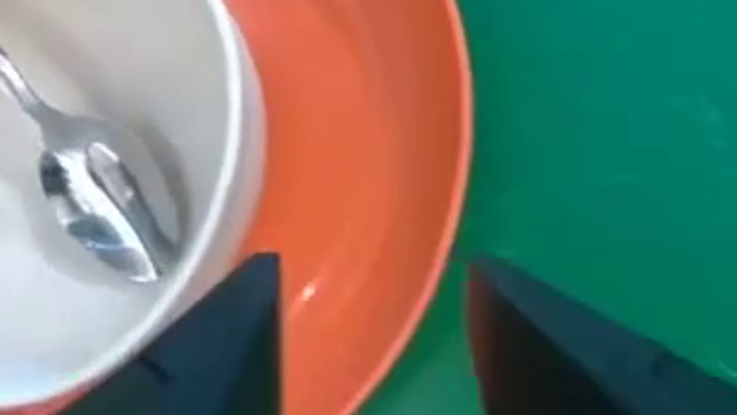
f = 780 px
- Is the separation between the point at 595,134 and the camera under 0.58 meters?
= yep
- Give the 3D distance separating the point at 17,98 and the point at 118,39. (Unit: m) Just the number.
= 0.038
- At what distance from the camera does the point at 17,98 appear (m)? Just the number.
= 0.244
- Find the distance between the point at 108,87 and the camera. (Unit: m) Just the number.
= 0.267
